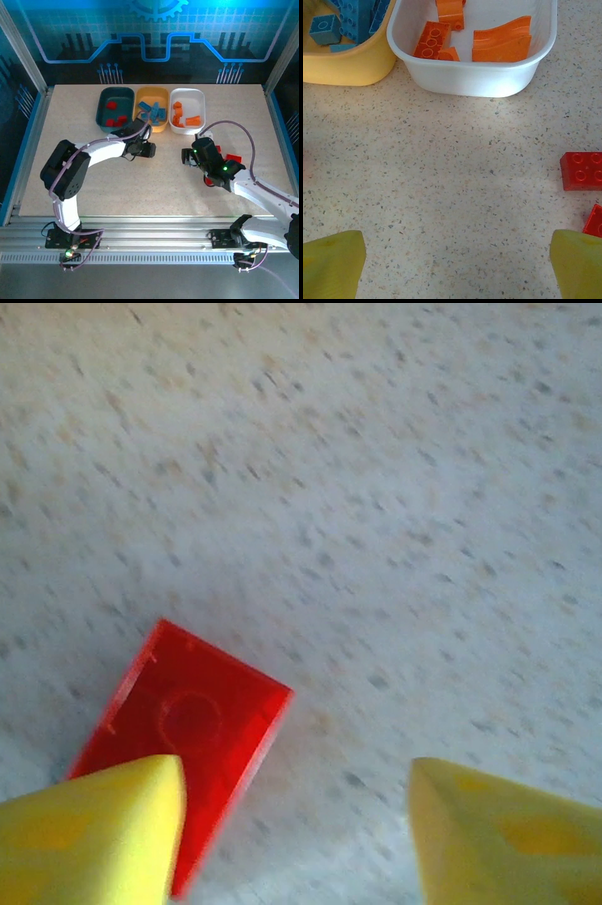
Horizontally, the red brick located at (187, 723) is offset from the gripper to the left.
